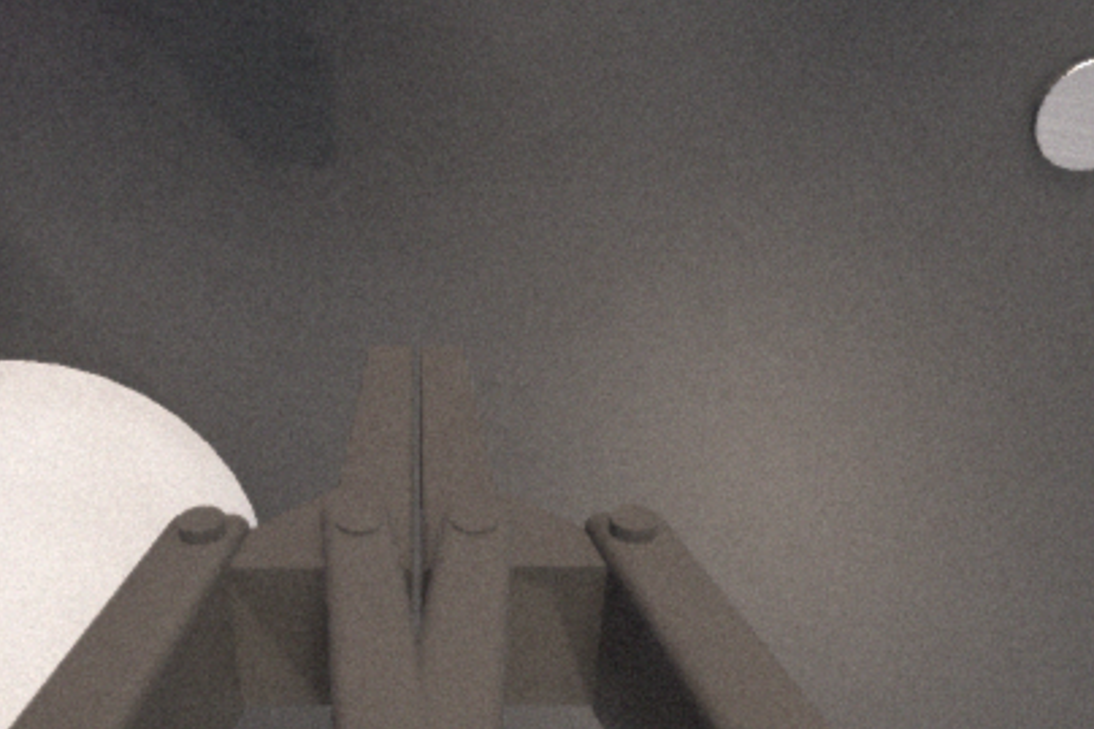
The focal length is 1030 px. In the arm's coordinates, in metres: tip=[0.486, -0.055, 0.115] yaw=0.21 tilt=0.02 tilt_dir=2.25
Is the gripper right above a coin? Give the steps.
Coin: at (1092, 112)
Where the gripper would land: (418, 286)
Error right in the picture ≈ 0.111 m
Error up in the picture ≈ 0.031 m
Picture right, in the arm's axes = (cos(yaw), sin(yaw)) = (cos(0.21), sin(0.21)) = (0.978, 0.208)
Picture up, in the arm's axes = (-sin(yaw), cos(yaw)) = (-0.208, 0.978)
Move = error right · picture right + error up · picture up = 0.111 · (0.978, 0.208) + 0.031 · (-0.208, 0.978) = (0.102, 0.053) m
Goal = tip + move = (0.486, -0.055) + (0.102, 0.053) = (0.588, -0.002) m
Distance to move = √(0.102² + 0.053²) = 0.115 m
Lined up (within 0.02 m)? 0.115 ≥ 0.02, so no
